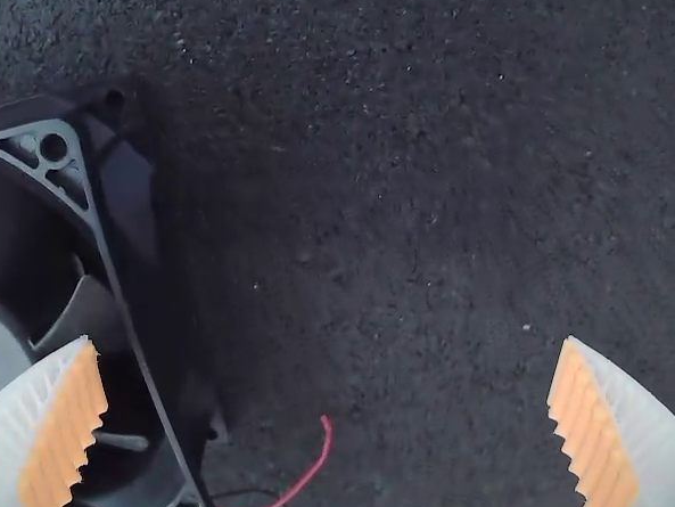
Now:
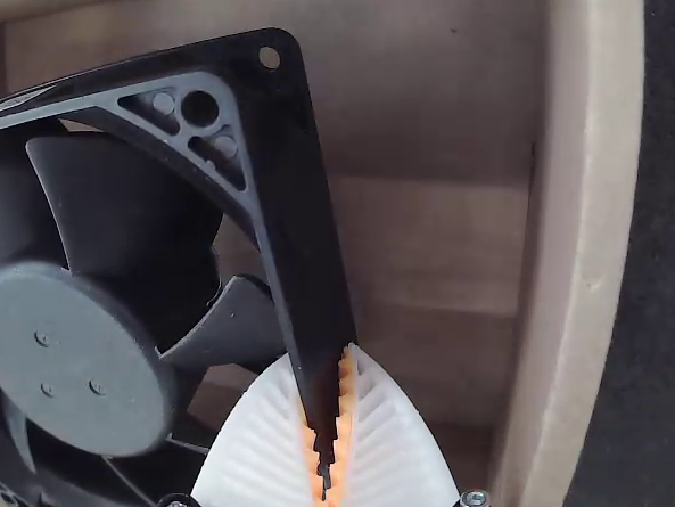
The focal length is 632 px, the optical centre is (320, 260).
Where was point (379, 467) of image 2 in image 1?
out of view
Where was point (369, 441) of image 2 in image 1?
out of view
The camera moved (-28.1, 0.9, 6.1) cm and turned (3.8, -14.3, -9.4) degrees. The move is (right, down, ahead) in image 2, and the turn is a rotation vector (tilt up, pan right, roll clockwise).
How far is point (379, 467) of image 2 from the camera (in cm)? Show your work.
Match in image 1: out of view, so can't triangulate
Depth by eye ≈ 11.0 cm
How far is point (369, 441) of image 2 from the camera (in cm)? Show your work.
Match in image 1: out of view, so can't triangulate
Depth by eye ≈ 11.5 cm
